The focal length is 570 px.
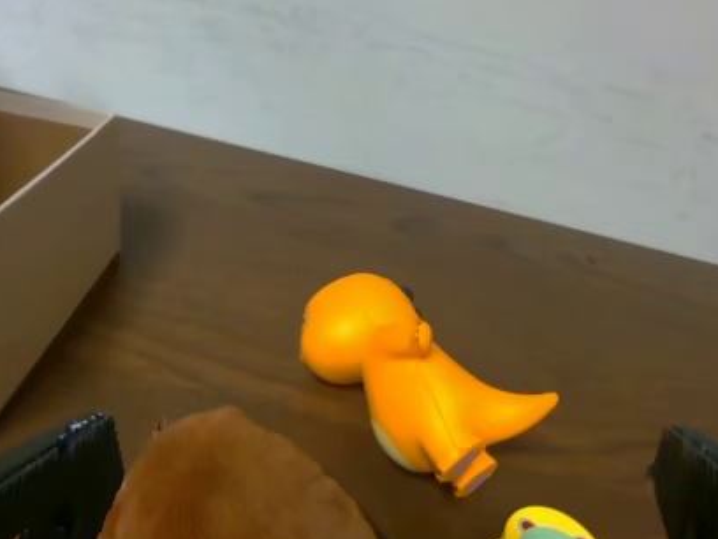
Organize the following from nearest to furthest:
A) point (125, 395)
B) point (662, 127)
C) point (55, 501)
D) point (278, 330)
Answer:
point (55, 501) → point (125, 395) → point (278, 330) → point (662, 127)

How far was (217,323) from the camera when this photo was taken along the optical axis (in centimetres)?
37.6

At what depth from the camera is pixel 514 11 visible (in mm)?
519

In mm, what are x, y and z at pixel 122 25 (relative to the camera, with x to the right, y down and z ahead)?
(-238, -245, 575)

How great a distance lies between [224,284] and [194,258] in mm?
40

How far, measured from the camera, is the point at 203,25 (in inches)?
22.20

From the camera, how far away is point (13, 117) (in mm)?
350

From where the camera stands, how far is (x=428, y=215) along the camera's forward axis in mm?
574

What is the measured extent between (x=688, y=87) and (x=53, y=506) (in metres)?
0.614

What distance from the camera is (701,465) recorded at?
8.1 cm

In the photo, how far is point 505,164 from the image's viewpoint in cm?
59.5

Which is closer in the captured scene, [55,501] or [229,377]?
[55,501]

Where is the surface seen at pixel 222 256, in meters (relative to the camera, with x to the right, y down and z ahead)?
(-0.104, -0.010, 0.443)

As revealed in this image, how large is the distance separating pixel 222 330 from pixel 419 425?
0.160 metres

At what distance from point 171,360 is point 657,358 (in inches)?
14.06

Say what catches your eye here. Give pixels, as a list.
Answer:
- brown plush toy [238, 502]

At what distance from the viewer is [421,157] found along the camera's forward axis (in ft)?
1.981

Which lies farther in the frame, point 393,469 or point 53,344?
point 53,344
